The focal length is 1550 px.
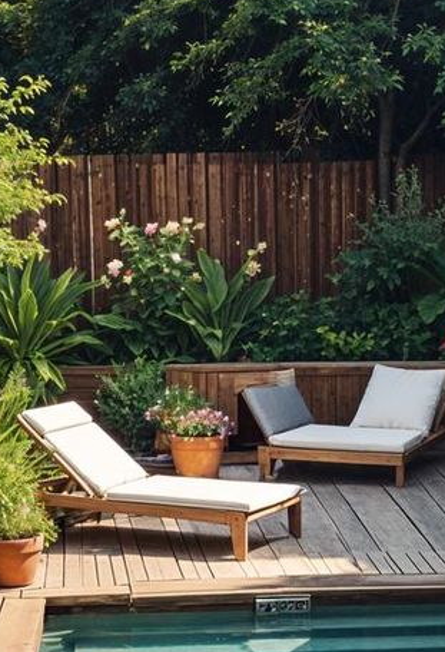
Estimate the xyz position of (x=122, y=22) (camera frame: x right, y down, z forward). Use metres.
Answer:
(-0.98, -2.98, 15.60)

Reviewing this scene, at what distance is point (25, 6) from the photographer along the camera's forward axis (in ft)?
56.6

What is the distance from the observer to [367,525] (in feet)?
32.4

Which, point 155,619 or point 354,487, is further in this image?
point 354,487

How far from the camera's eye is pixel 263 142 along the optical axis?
1535 cm

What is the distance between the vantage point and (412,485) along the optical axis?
36.4 feet

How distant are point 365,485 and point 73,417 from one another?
2.40 meters

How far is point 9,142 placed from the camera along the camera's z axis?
901cm

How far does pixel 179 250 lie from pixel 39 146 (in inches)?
109

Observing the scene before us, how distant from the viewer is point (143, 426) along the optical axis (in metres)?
12.0

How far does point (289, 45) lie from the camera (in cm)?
1387

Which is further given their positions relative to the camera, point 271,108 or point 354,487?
point 271,108

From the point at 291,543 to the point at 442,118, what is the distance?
5541 millimetres

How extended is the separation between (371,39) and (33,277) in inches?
144

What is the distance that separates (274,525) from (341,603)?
165 centimetres

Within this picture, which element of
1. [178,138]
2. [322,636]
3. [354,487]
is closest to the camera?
[322,636]

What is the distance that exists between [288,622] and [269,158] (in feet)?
22.0

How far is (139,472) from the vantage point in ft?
32.3

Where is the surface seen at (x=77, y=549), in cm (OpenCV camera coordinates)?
(-87, 135, 938)

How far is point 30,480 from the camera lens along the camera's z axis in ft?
28.8

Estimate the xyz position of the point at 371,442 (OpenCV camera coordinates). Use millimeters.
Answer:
(1066, 830, 11049)

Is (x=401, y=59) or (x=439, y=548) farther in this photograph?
(x=401, y=59)

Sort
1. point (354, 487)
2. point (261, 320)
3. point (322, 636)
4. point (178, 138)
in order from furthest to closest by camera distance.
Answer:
1. point (178, 138)
2. point (261, 320)
3. point (354, 487)
4. point (322, 636)
